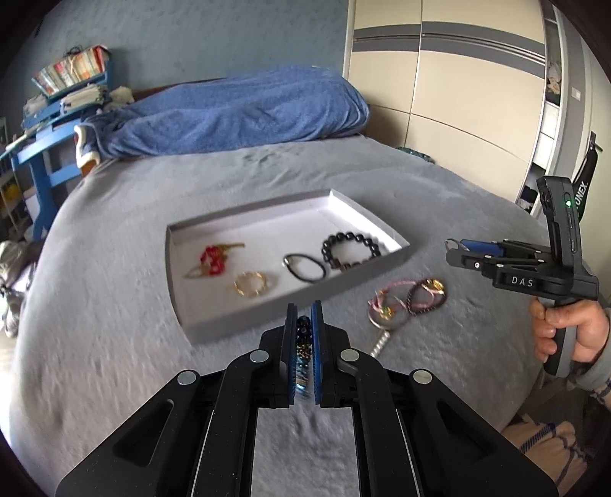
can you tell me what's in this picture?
a black gripper is in front of a shallow open box with bracelets and other jewelry in it, with more jewelry lying outside it and a hand holding a second gripper on the right.

checking depth order, the spot at pixel 440,322 or the spot at pixel 396,204 nearer the camera?
the spot at pixel 440,322

Determine whether the blue blanket @ 237,111 is positioned at a distance of less than 1400 millimetres from the camera. Write 1 for yes and 0 for no.
1

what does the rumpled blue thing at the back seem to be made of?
it looks like it's made of soft fabric.

Find how much deeper the spot at pixel 301,78 is than the grey tray @ 248,317 in this image.
790 millimetres

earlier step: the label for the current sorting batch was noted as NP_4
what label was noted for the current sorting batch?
it was NP_4

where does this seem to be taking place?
it looks like a bedroom, with everything laid out on a grey bed cover.

